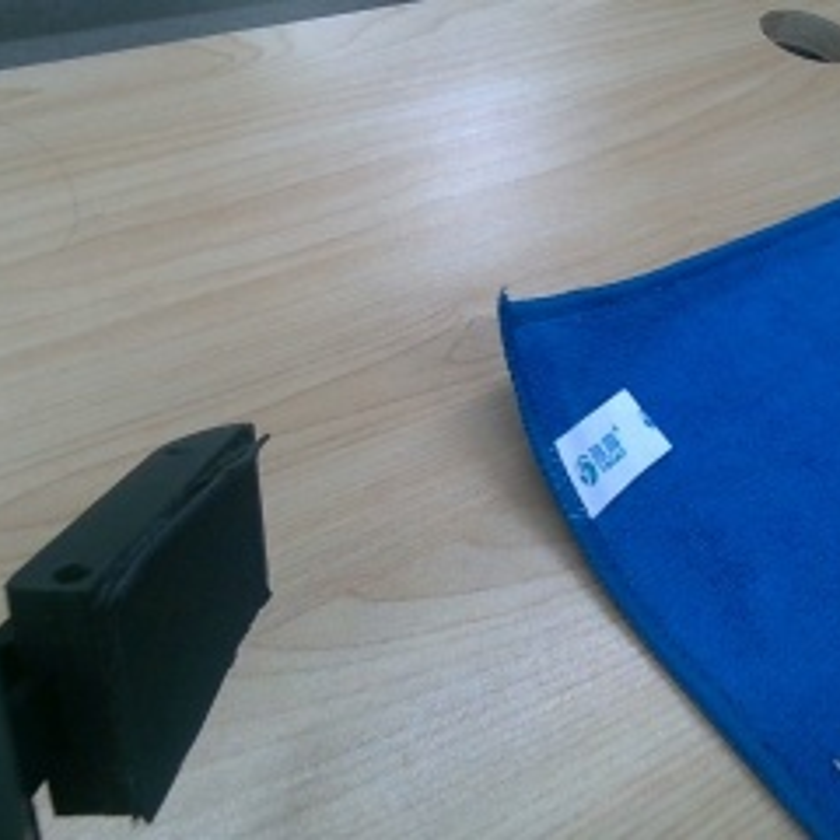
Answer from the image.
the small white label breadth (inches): 0.8
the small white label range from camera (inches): 7.8
